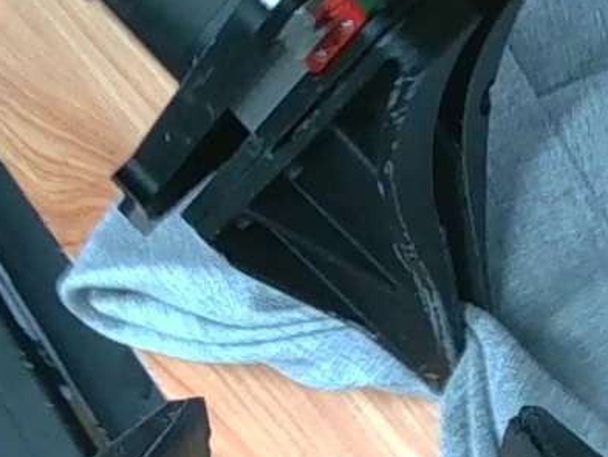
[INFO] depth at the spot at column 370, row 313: 264 millimeters
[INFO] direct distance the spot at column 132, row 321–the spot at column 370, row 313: 101 millimeters
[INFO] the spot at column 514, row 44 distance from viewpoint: 298 millimeters
